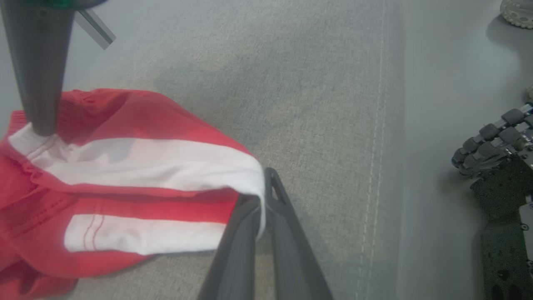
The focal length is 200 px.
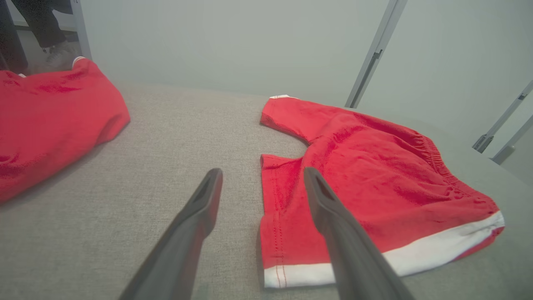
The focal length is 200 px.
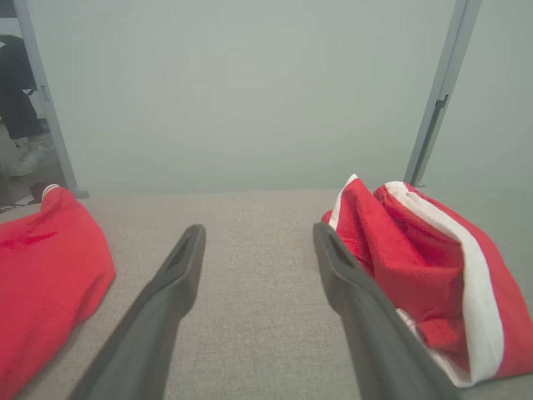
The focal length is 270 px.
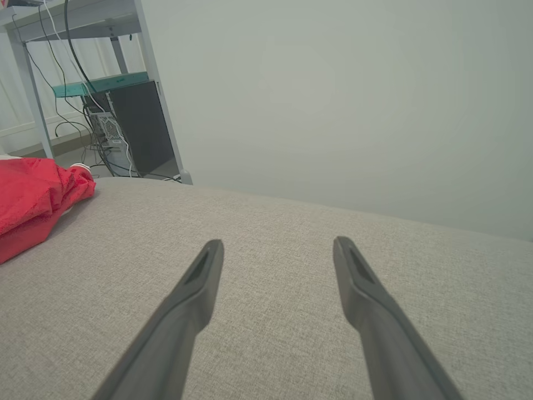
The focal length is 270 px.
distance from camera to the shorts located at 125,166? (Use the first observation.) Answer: 117mm, roughly.
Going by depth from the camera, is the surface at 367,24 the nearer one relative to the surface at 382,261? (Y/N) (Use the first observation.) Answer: N
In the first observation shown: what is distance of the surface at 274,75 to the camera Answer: Approximately 189mm.
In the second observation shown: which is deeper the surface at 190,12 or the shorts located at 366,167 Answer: The surface at 190,12 is deeper.
